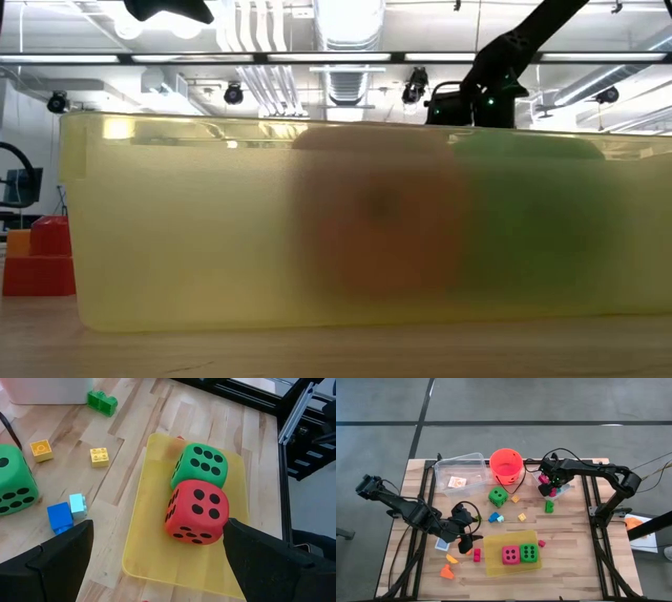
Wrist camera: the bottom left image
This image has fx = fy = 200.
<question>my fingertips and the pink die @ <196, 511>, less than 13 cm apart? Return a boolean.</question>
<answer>False</answer>
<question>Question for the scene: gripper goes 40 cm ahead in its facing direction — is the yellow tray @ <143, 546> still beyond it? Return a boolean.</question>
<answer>False</answer>
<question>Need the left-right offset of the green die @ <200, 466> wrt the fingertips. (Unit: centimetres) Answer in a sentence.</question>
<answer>Seen from the wrist camera, the green die @ <200, 466> is offset from the fingertips by 9 cm right.</answer>
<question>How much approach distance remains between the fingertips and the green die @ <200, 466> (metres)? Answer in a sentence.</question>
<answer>Depth-wise, along the approach, the green die @ <200, 466> lies in front of the fingers by 0.23 m.</answer>
